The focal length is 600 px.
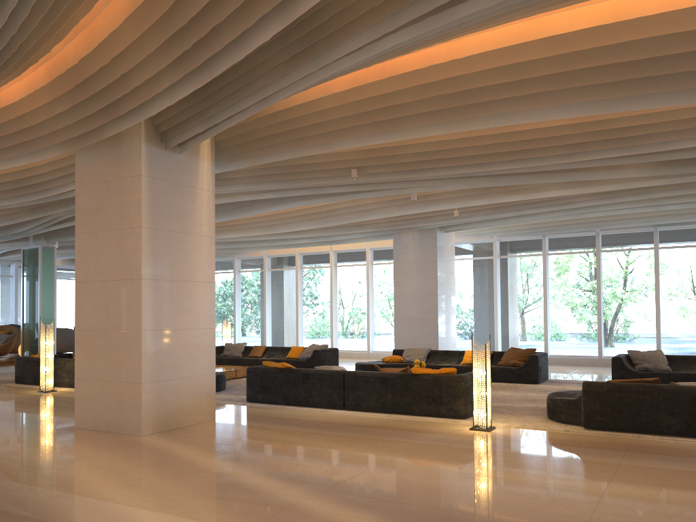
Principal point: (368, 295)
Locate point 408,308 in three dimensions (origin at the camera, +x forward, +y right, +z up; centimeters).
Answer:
(1565, 104, -34)

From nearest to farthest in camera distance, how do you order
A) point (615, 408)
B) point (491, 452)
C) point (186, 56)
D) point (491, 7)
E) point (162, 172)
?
1. point (491, 7)
2. point (186, 56)
3. point (491, 452)
4. point (615, 408)
5. point (162, 172)

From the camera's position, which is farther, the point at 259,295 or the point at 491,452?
the point at 259,295

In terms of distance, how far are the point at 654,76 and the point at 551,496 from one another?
4.19m

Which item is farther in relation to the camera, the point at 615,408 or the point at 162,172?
the point at 162,172

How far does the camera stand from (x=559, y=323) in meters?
16.4

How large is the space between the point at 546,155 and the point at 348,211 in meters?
5.73

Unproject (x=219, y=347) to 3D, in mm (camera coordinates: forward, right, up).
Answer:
(16341, -4039, -1406)

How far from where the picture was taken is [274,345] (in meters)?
21.1

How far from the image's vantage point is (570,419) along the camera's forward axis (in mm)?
7469

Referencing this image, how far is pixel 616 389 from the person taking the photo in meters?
7.01

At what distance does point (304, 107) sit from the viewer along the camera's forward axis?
7.26 meters

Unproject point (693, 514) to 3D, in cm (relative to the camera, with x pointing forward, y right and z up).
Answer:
(422, 227, -153)

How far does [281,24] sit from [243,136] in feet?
12.7

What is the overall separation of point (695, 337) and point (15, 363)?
51.4ft

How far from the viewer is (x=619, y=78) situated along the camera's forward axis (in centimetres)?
585

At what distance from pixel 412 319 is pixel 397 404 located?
7.29 metres

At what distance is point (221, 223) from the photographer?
15649mm

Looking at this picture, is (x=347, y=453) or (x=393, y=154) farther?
(x=393, y=154)

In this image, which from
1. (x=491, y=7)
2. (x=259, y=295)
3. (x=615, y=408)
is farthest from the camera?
(x=259, y=295)

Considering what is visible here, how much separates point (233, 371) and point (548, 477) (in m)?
9.15

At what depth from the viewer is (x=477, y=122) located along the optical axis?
6.83 meters

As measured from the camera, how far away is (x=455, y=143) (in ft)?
27.9
